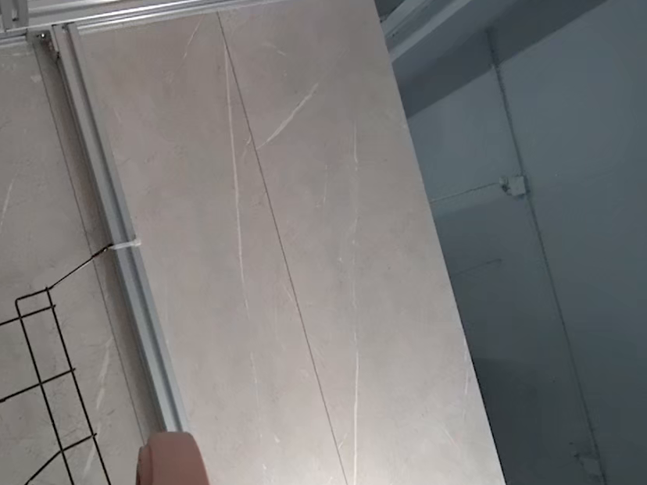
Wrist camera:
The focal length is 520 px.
Of the spot at (270, 476) and the spot at (393, 270), the one in front from the camera's view is the spot at (270, 476).
The spot at (184, 305) has a depth from the camera of 26.1 inches.
The actual distance between the spot at (128, 56) and the spot at (393, 270) is close to 18.4 inches.
The spot at (128, 56) sits 26.6 inches from the camera.
The estimated depth of the spot at (37, 194) from the camera is 23.3 inches.
The spot at (269, 169) sits 29.6 inches from the camera.
